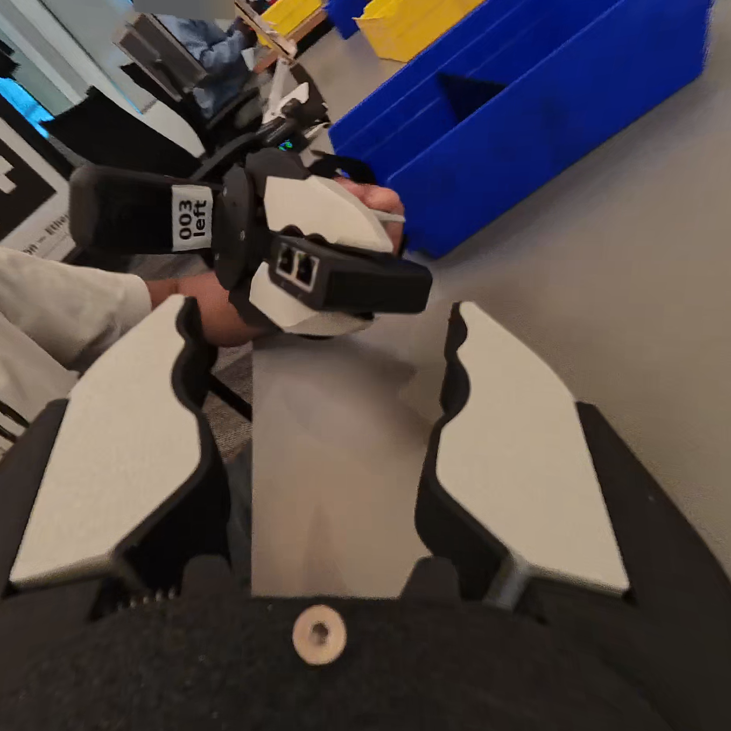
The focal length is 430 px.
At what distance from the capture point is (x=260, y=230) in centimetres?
23.4

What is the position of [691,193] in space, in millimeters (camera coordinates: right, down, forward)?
(222, -121, 314)

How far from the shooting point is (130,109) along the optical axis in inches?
171.34

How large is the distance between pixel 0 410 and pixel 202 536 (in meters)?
0.348

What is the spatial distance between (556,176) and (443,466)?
1.314ft

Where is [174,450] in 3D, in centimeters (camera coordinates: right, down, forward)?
(-3.4, 1.5, 7.4)

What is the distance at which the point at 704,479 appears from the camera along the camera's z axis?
222 mm

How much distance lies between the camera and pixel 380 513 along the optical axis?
294mm

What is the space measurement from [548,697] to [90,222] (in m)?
0.245

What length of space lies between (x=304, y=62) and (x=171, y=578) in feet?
5.984

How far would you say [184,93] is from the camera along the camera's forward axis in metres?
1.649

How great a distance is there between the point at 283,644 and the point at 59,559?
3.4 centimetres

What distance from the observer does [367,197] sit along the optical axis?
20.5 centimetres

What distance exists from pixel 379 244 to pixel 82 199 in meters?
0.155

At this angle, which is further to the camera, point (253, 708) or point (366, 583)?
point (366, 583)

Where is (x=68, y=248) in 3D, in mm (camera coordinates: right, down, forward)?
(-449, -178, 601)

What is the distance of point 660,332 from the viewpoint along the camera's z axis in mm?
271

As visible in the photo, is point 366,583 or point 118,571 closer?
point 118,571

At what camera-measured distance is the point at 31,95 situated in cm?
373.6

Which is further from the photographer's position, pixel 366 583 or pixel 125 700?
pixel 366 583

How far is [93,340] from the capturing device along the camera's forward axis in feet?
1.382
